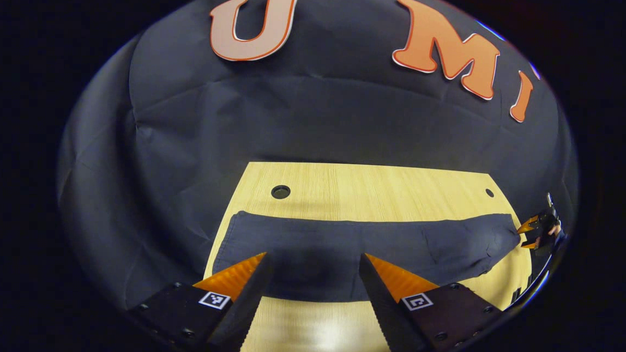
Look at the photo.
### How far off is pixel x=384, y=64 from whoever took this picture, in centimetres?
30.8 cm.

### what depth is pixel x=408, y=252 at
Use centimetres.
30.3 cm.

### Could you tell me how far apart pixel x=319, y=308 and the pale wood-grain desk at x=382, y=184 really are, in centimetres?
41.3 cm.

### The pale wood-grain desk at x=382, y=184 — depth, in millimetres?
497 mm.

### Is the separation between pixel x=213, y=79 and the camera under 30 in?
Yes.

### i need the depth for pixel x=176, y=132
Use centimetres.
43.7 cm.

